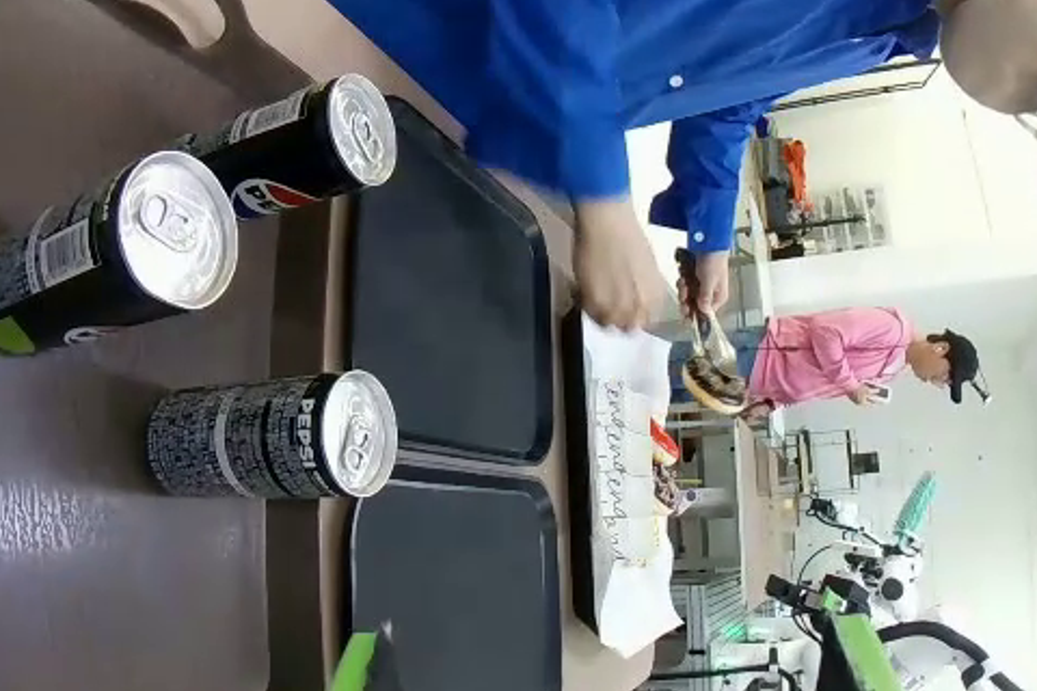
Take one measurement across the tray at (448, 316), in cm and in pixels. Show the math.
Real size ≈ 26.9 cm
Edges: (444, 137), (452, 455)
Size in the image = √((452 - 444)² + (455 - 137)²) = 318 px
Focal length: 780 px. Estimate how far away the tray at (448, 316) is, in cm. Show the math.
Distance = focal length × real size / size in the image = 780 × 26.9 / 318 = 66.0 cm
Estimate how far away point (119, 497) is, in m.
0.31
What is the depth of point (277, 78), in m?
0.42
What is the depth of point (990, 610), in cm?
422.0
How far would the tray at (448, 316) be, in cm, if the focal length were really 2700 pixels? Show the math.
Distance = focal length × real size / size in the image = 2700 × 26.9 / 318 = 228.4 cm
